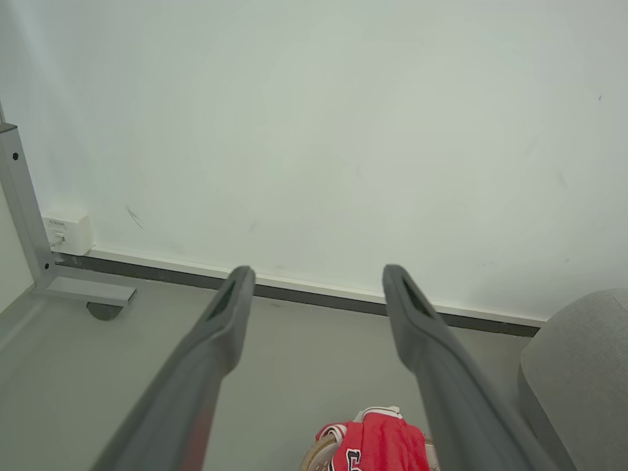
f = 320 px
Question: Is distance camera to the spot at pixel (148, 86) smaller than 1 m?
1. Yes 2. No
Answer: 1

Question: What's the depth of the spot at pixel (546, 176) in this frame?
1. 0.402 m 2. 1.094 m 3. 0.663 m 4. 1.806 m
Answer: 3

Question: How far away does the spot at pixel (383, 195) sit from the point where this was shot?
1. 0.446 m 2. 0.692 m
Answer: 2

Question: As seen in the photo, which lies farther from the camera: the spot at pixel (311, 427) or the spot at pixel (487, 364)?
1. the spot at pixel (311, 427) 2. the spot at pixel (487, 364)
Answer: 2

Question: Distance of the spot at pixel (146, 19) from the lens?
1. 0.541 m 2. 0.813 m
Answer: 1

Question: How far into the scene is the spot at pixel (341, 178), counting from the camera?
1. 0.355 m 2. 0.676 m
Answer: 2

